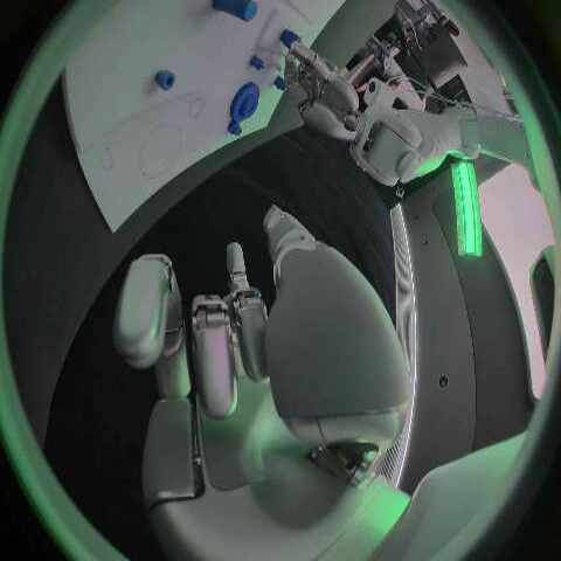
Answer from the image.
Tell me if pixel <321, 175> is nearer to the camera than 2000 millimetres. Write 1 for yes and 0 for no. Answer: 1
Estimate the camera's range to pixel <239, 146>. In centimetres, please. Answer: 32.9 centimetres
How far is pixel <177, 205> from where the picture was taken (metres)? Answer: 0.261 metres
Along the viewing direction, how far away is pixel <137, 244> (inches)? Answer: 8.1 inches
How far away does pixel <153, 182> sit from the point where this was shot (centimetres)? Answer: 16.0 centimetres
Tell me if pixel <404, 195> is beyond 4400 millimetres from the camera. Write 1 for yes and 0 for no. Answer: 0
